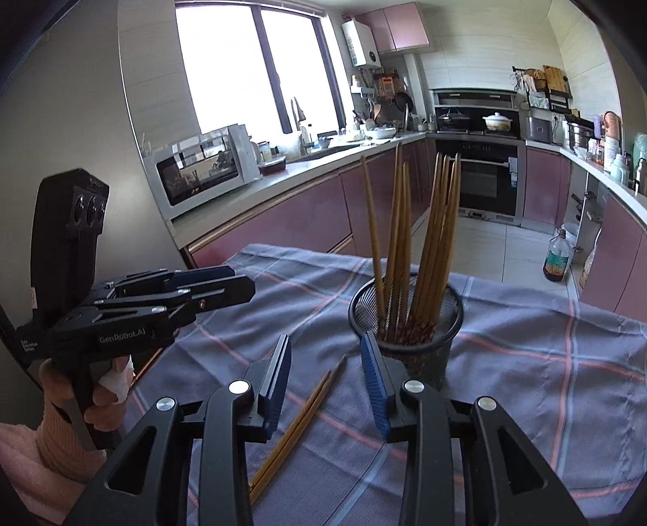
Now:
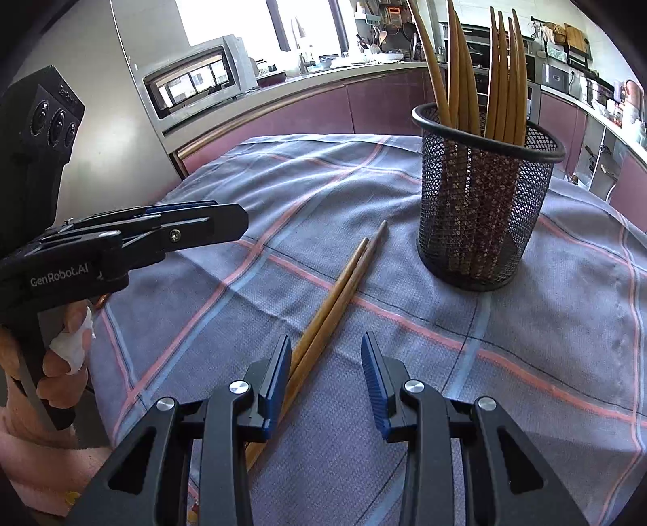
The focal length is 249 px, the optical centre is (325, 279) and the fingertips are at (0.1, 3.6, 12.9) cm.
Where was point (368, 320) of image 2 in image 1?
[325, 427]
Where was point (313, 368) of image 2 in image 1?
[290, 454]
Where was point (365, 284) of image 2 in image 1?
[325, 403]
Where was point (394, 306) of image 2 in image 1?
[341, 420]
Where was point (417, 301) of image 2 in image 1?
[357, 417]
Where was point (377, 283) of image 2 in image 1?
[333, 403]
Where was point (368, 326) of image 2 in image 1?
[323, 431]
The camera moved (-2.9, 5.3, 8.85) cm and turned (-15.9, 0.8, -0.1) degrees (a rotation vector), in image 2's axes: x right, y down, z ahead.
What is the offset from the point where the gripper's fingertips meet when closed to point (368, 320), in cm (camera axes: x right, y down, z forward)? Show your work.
In image 1: (325, 427)
Lens distortion: large, but it mostly cancels out here
With the camera's turn undone = (325, 427) rotated by (15.9, -0.8, 0.1) degrees = (322, 345)
Disparity in x = 322 − 368 = -46 px
Pixels from centre = 322 − 325 = -3 px
Depth = (focal length × move right − pixels from centre × move ahead) ÷ disparity = (249 × (-2.9) − (-3) × 8.85) ÷ (-46) = (-722.1 − (-26.55)) ÷ (-46) = -695.55 ÷ (-46) = 15.1 cm
Right of the camera = (x − centre x) × depth ÷ focal length = (368 − 325) × 15.1 ÷ 249 = 2.6 cm
Down from the camera = (y − centre y) × depth ÷ focal length = (320 − 279) × 15.1 ÷ 249 = 2.5 cm
Offset = (right, down, depth) − fingertips = (2.6, 2.5, 15.1) − (0.1, 3.6, 12.9) = (2.5, -1.1, 2.2) cm
If I closed now, would that point be between the fingertips? no
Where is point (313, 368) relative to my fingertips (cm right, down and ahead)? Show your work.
In image 1: (290, 454)
Lens distortion: too large to triangulate
Depth ≈ 12.9 cm
Right of the camera ≈ -0.6 cm
Down from the camera ≈ 4.8 cm
Offset = (right, down, depth) − fingertips = (-0.6, 4.8, 12.9) − (0.1, 3.6, 12.9) = (-0.7, 1.2, 0.0) cm
If I closed now, would that point be between the fingertips? maybe
